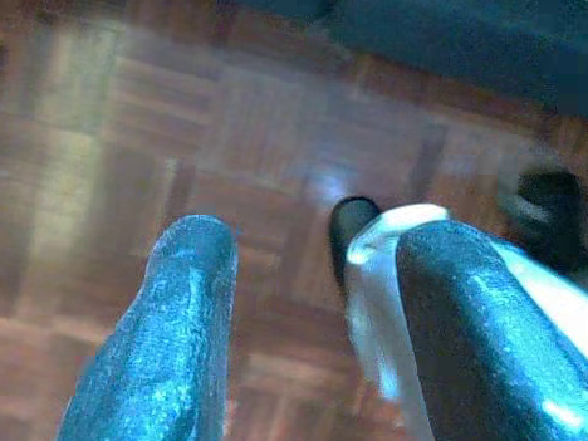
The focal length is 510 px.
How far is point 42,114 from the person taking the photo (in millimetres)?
610

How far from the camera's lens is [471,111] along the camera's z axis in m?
0.629

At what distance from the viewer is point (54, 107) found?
2.000 feet

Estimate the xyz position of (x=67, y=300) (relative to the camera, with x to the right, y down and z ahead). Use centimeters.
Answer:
(-28.9, 10.2, 64.5)

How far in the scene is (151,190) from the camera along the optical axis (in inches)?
24.73

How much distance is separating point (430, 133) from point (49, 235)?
490 millimetres

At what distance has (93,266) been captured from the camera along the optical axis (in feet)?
2.099

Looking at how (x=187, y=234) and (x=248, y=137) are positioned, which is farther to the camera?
(x=248, y=137)

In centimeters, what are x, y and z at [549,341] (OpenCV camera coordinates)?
(3.1, 1.5, 6.3)

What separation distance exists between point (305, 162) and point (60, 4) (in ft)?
1.137

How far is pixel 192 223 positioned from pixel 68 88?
595 millimetres

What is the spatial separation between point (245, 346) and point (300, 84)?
0.335m

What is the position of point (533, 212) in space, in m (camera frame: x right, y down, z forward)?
(0.282, -0.009, 0.608)

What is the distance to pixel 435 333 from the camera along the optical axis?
0.084 meters

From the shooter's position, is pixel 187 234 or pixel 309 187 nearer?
pixel 187 234

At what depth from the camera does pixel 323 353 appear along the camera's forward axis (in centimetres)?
66.2

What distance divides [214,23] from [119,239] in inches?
11.34

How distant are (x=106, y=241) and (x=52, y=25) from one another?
10.51 inches

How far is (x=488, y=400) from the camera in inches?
2.49

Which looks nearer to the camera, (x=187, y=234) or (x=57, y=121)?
(x=187, y=234)

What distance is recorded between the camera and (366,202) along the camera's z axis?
614mm
